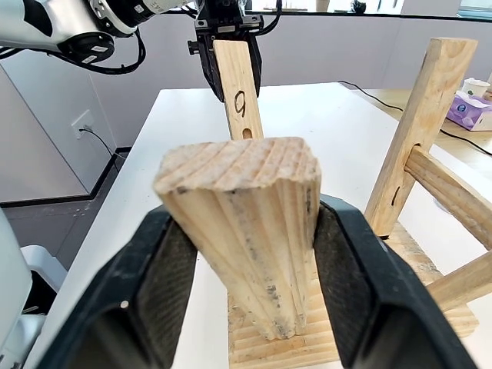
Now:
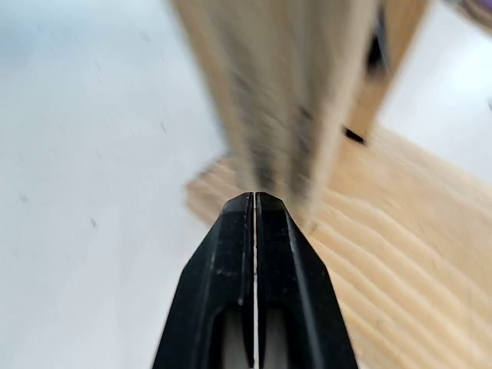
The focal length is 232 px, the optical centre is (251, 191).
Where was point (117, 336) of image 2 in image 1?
[208, 314]
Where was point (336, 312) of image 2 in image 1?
on the gripper
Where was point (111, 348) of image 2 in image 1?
[206, 319]
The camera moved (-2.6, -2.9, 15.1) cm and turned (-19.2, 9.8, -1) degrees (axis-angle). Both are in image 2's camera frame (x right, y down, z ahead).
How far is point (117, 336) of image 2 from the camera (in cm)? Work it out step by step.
In image 1: (208, 314)
Lens distortion: small
Corrected for the turn = (208, 314) rotated by (19.2, -9.8, 1) degrees = (171, 229)
Parallax in y = 229 − 336 = -107 px
Pixels from centre = 229 − 191 = 38 px
Depth = (focal length × move down − pixels from centre × move ahead) / parallax = (232 × (-2.9) − 38 × 15.1) / (-107) = (-672.8 − 573.8) / (-107) = -1246.6 / (-107) = 11.7 cm
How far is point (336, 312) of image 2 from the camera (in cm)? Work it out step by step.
In image 1: it moves with the camera, so can't triangulate
Estimated depth ≈ 5.8 cm
